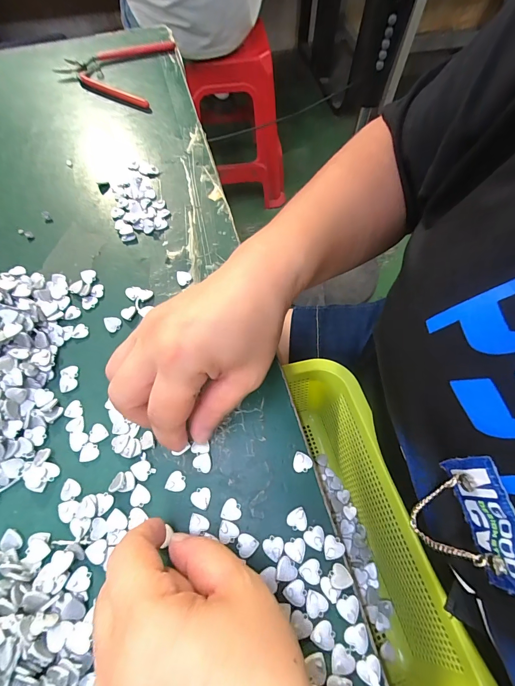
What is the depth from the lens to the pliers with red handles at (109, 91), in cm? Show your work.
Opposite edges: (54, 71), (175, 45)
Physical size across the view ~ 15.3 cm
Size in the image = sqrt((175 - 54)**2 + (71 - 45)**2) = 124 px
Focal length ~ 330 px
Depth = focal length * physical size / size in the image = 330 * 15.3 / 124 = 40.7 cm
